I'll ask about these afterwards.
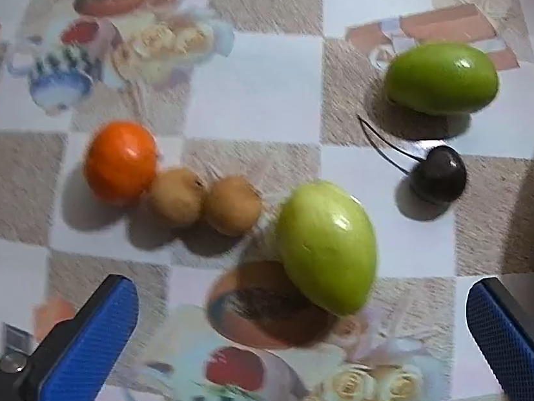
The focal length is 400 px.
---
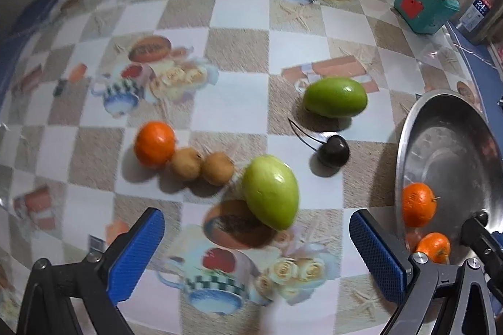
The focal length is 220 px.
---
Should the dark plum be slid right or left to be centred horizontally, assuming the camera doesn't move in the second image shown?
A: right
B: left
B
